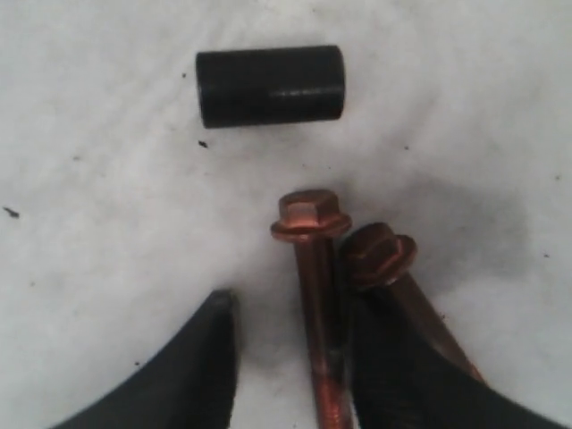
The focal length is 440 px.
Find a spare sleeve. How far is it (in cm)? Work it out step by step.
Position in the image: (271, 87)
Endpoints: (198, 90), (344, 82)
Apparent size = √((344 − 198)² + (90 − 82)²) = 146 px
Physical size ≈ 3.4 cm
Distance from the camera = focal length × physical size ÷ apparent size = 440 × 3.4 ÷ 146 = 10.2 cm
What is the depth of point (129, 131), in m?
0.114
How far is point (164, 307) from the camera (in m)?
0.120
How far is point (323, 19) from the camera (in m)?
0.115
